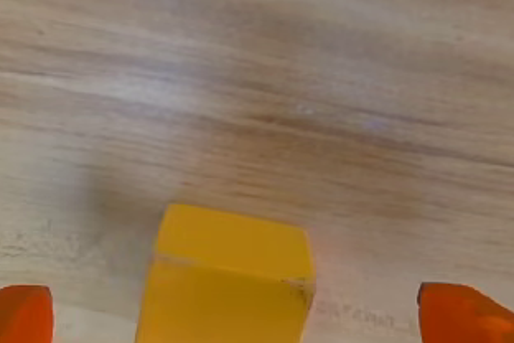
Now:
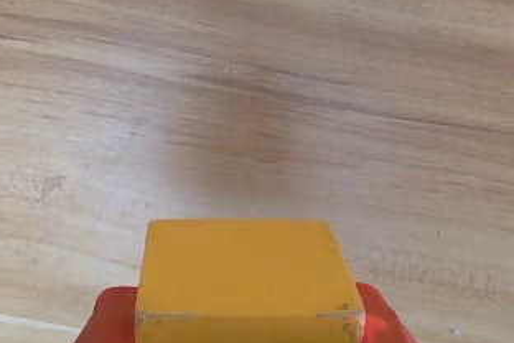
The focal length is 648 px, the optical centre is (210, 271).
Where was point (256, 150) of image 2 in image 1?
[331, 203]
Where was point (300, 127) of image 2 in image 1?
[385, 176]
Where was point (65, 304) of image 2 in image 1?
out of view
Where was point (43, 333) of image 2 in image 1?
out of view
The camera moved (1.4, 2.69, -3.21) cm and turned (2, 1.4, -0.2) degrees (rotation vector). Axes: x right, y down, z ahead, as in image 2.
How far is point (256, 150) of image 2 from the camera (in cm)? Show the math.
Match in image 1: (331, 203)
Lens distortion: small
Corrected for the turn = (331, 203) rotated by (-2, -1.4, 0.2) degrees = (315, 226)
Parallax in y = 226 - 150 = 76 px
Pixels from centre = 226 - 271 = -45 px
Depth = (focal length * move down - pixels from centre * move ahead) / parallax = (648 * 2.69 - (-45) * (-3.21)) / 76 = (1743.12 - 144.45) / 76 = 1598.67 / 76 = 21.0 cm
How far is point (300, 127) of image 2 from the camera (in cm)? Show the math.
Match in image 1: (385, 176)
Lens distortion: small
Corrected for the turn = (385, 176) rotated by (-2, -1.4, 0.2) degrees = (368, 200)
Parallax in y = 200 - 127 = 73 px
Pixels from centre = 200 - 271 = -71 px
Depth = (focal length * move down - pixels from centre * move ahead) / parallax = (648 * 2.69 - (-71) * (-3.21)) / 73 = (1743.12 - 227.91) / 73 = 1515.21 / 73 = 20.8 cm
